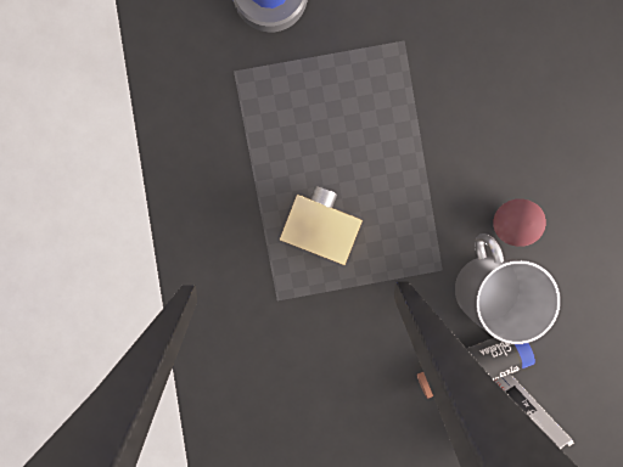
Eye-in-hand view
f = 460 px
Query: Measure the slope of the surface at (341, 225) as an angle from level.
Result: ~0 degrees
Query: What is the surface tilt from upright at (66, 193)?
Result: ~90 degrees
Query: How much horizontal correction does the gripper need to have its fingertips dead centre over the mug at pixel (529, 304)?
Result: ~24.6 cm
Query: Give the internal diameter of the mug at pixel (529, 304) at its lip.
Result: ~8.6 cm
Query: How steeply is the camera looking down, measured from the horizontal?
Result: ~86 degrees
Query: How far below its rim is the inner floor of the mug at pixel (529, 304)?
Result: ~8.0 cm
